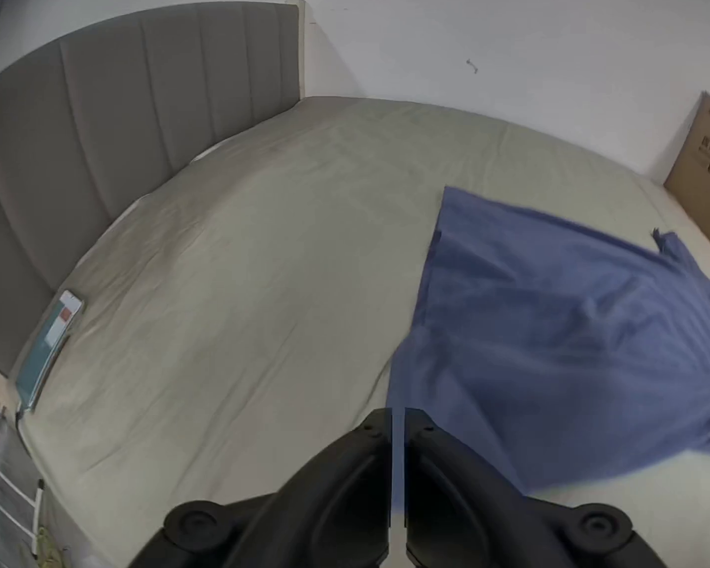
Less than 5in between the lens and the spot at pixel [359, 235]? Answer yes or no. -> no
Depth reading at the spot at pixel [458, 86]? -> 29.5in
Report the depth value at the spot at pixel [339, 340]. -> 8.8in
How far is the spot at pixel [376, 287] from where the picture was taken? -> 10.3in
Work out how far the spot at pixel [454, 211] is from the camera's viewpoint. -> 13.6in
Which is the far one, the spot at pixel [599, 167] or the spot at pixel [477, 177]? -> the spot at pixel [599, 167]
